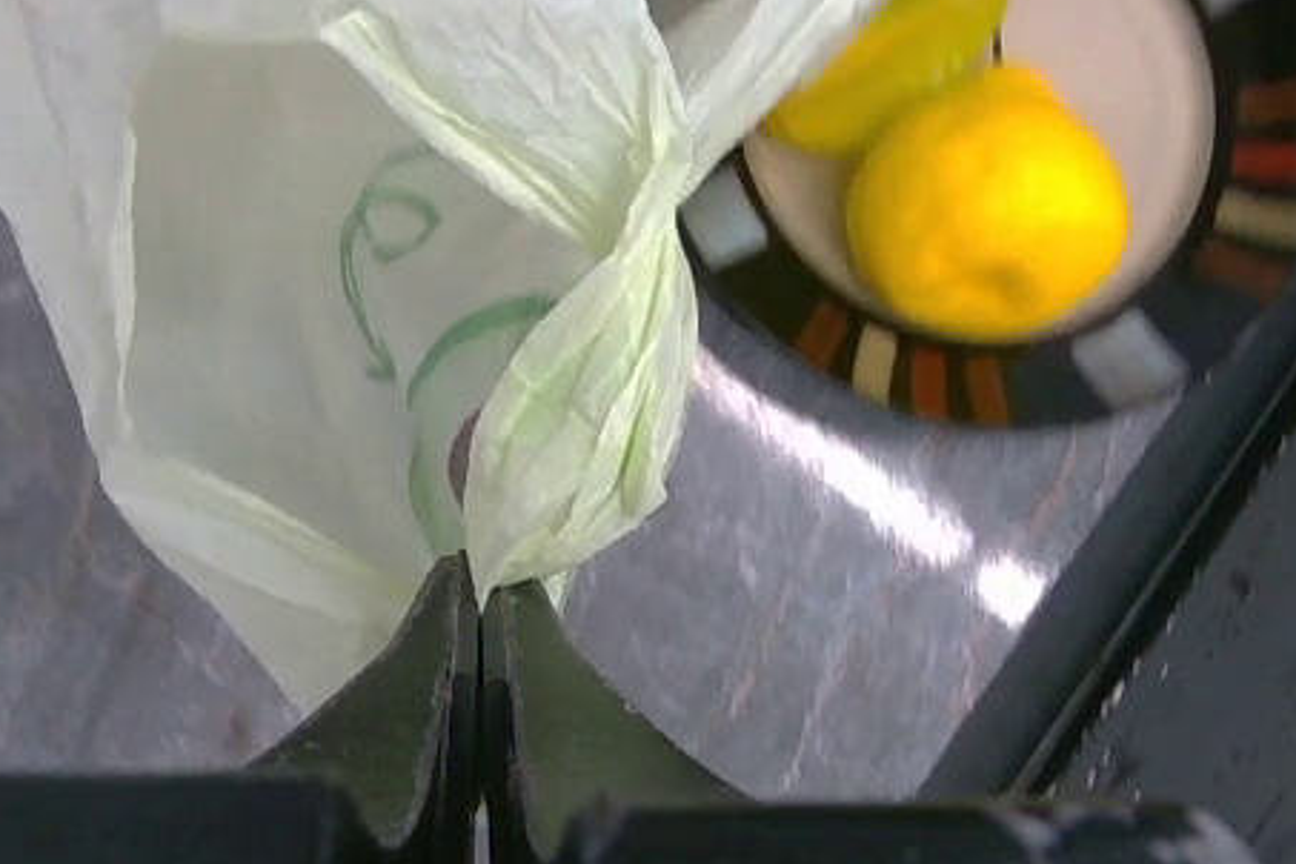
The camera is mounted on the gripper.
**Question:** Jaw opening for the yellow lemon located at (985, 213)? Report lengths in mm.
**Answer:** 71

